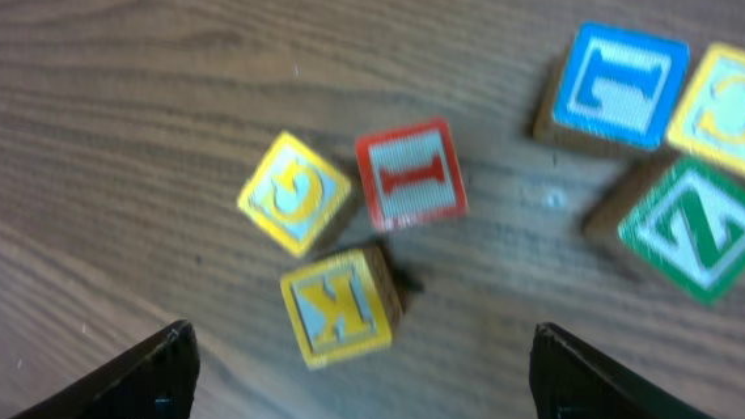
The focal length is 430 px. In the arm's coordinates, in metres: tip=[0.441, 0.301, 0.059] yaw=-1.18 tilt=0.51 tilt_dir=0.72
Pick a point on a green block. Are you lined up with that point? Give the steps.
Green block: at (701, 228)
Where the gripper would land: (382, 310)
Offset right in the image: about 0.086 m
Offset up in the image: about 0.026 m
Image right, in the arm's axes = (cos(yaw), sin(yaw)) = (cos(-1.18), sin(-1.18)) = (0.381, -0.925)
Image up, in the arm's axes = (-sin(yaw), cos(yaw)) = (0.925, 0.381)
Move = offset right * image right + offset up * image up = 0.086 * (0.381, -0.925) + 0.026 * (0.925, 0.381) = (0.057, -0.070) m
Goal = tip + move = (0.441, 0.301) + (0.057, -0.070) = (0.498, 0.231) m
Length of the move = sqrt(0.057^2 + (-0.070)^2) = 0.090 m
Lined up (within 0.02 m)? 0.090 >= 0.02, so no
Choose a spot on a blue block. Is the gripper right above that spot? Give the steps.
Blue block: at (625, 66)
Where the gripper would land: (382, 310)
Offset right in the image: about 0.069 m
Offset up in the image: about 0.071 m
Image right, in the arm's axes = (cos(yaw), sin(yaw)) = (cos(-1.18), sin(-1.18)) = (0.381, -0.925)
Image up, in the arm's axes = (-sin(yaw), cos(yaw)) = (0.925, 0.381)
Move = offset right * image right + offset up * image up = 0.069 * (0.381, -0.925) + 0.071 * (0.925, 0.381) = (0.092, -0.037) m
Goal = tip + move = (0.441, 0.301) + (0.092, -0.037) = (0.533, 0.264) m
Length of the move = sqrt(0.092^2 + (-0.037)^2) = 0.099 m
Lined up (within 0.02 m)? 0.099 >= 0.02, so no
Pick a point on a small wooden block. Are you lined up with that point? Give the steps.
Small wooden block: at (341, 295)
Where the gripper would land: (382, 310)
Offset right in the image: about -0.012 m
Offset up in the image: about 0.004 m
Image right, in the arm's axes = (cos(yaw), sin(yaw)) = (cos(-1.18), sin(-1.18)) = (0.381, -0.925)
Image up, in the arm's axes = (-sin(yaw), cos(yaw)) = (0.925, 0.381)
Move = offset right * image right + offset up * image up = -0.012 * (0.381, -0.925) + 0.004 * (0.925, 0.381) = (-0.001, 0.013) m
Goal = tip + move = (0.441, 0.301) + (-0.001, 0.013) = (0.440, 0.314) m
Length of the move = sqrt((-0.001)^2 + 0.013^2) = 0.013 m
Lined up (within 0.02 m)? 0.013 < 0.02, so yes
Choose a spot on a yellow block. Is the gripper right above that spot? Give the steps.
Yellow block: at (296, 190)
Where the gripper would land: (382, 310)
Offset right in the image: about -0.028 m
Offset up in the image: about 0.037 m
Image right, in the arm's axes = (cos(yaw), sin(yaw)) = (cos(-1.18), sin(-1.18)) = (0.381, -0.925)
Image up, in the arm's axes = (-sin(yaw), cos(yaw)) = (0.925, 0.381)
Move = offset right * image right + offset up * image up = -0.028 * (0.381, -0.925) + 0.037 * (0.925, 0.381) = (0.024, 0.040) m
Goal = tip + move = (0.441, 0.301) + (0.024, 0.040) = (0.465, 0.341) m
Length of the move = sqrt(0.024^2 + 0.040^2) = 0.047 m
Lined up (within 0.02 m)? 0.047 >= 0.02, so no
